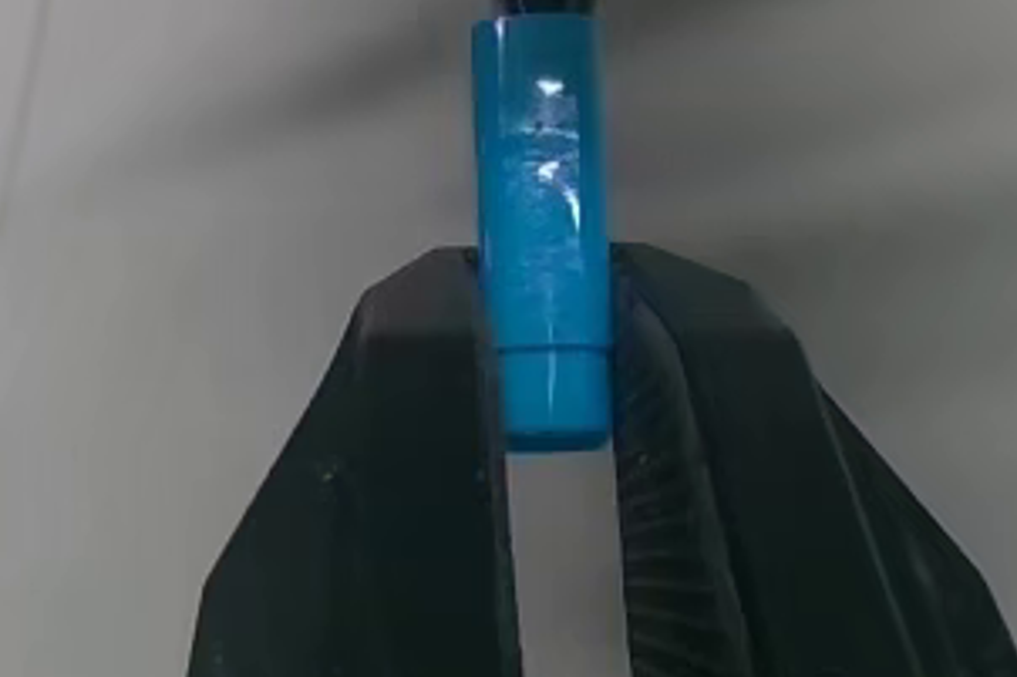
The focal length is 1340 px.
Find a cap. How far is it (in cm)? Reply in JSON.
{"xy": [543, 227], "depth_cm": 9.9}
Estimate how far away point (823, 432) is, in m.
0.072
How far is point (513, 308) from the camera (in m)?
0.097
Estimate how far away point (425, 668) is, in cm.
6.0
